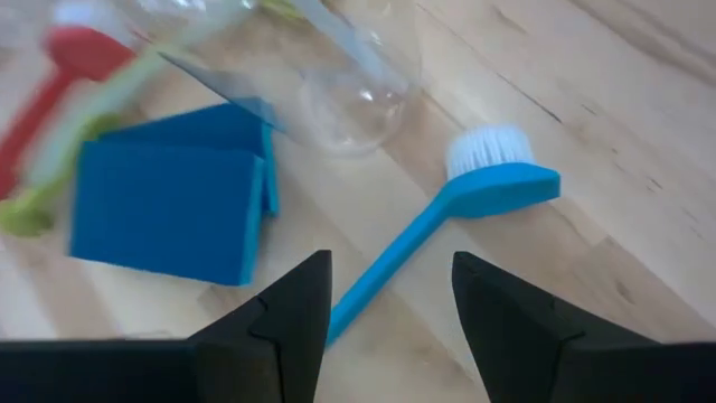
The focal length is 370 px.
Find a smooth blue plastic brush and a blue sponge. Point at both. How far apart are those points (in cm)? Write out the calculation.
Smooth blue plastic brush: at (498, 184), depth ≈ 14.6 cm
Blue sponge: at (168, 202), depth ≈ 18.2 cm
Gap in the image plane ≈ 15.1 cm
Depth gap = 18.2 − 14.6 = 3.6 cm
Straight-line distance = √(gap in the image plane² + depth gap²) = √(15.1² + 3.6²) = 15.5 cm
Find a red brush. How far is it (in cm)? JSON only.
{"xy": [91, 39], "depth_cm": 20.8}
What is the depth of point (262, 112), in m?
0.205
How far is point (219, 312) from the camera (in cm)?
20.3
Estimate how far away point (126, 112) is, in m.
0.230
